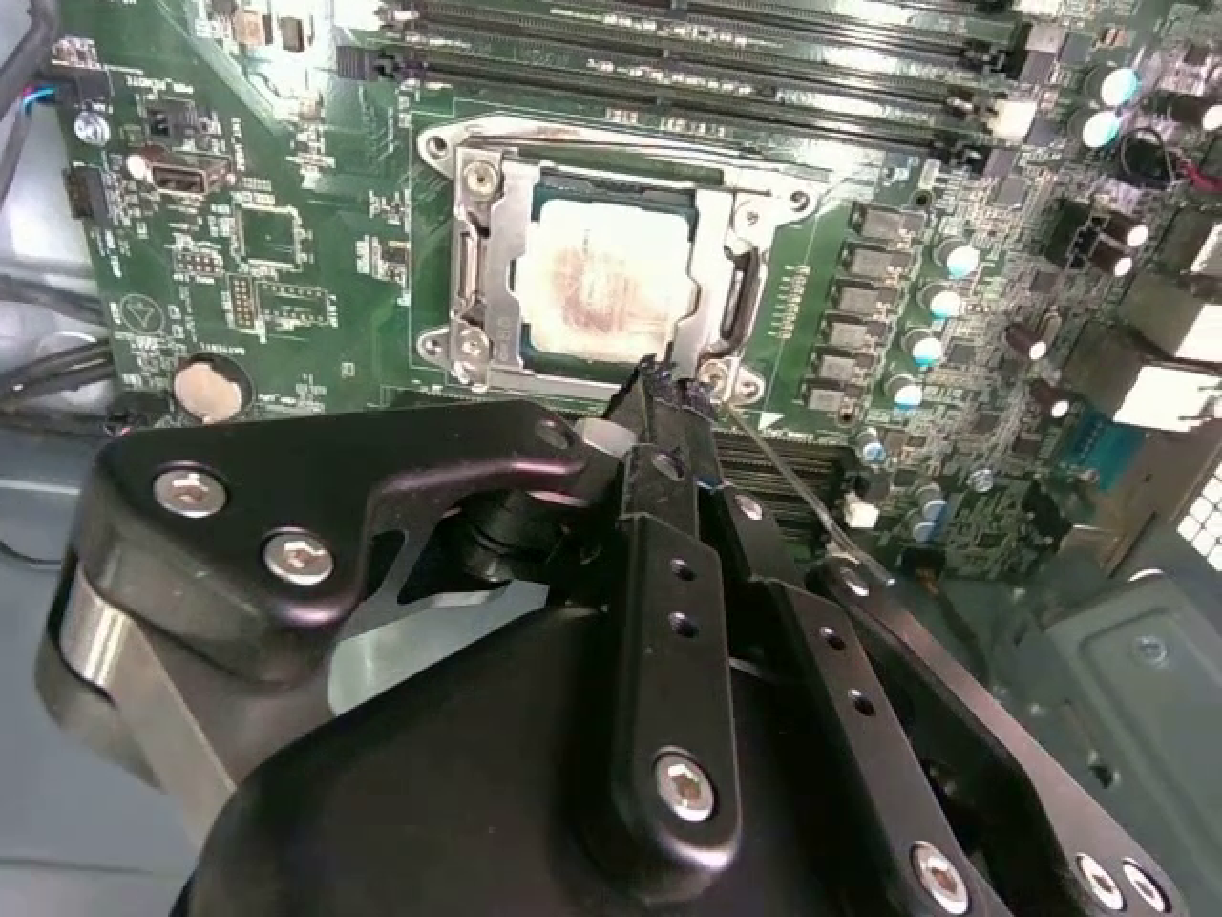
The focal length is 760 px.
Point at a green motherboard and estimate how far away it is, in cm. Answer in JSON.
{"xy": [358, 205], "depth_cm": 19.9}
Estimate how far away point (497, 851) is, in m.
0.058
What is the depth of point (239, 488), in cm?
7.3
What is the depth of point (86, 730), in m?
0.076
